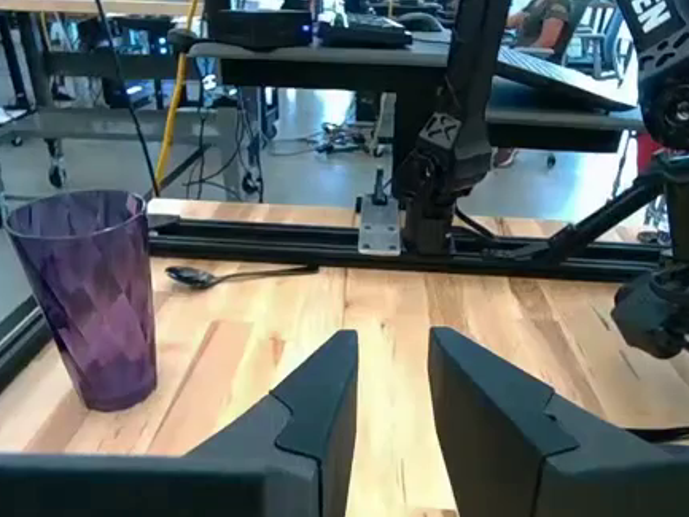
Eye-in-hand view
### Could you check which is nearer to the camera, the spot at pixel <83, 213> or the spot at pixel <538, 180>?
Looks like the spot at pixel <83, 213>.

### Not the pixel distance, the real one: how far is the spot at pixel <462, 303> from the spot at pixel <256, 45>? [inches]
22.4 inches or so.

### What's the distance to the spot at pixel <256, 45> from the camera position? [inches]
Its depth is about 33.8 inches.

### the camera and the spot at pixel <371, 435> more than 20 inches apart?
No.

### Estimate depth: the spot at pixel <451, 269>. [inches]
It's about 24.4 inches away.

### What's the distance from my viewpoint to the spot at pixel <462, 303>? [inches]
22.3 inches.

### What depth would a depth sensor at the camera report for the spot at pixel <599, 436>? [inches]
The depth is 2.4 inches.

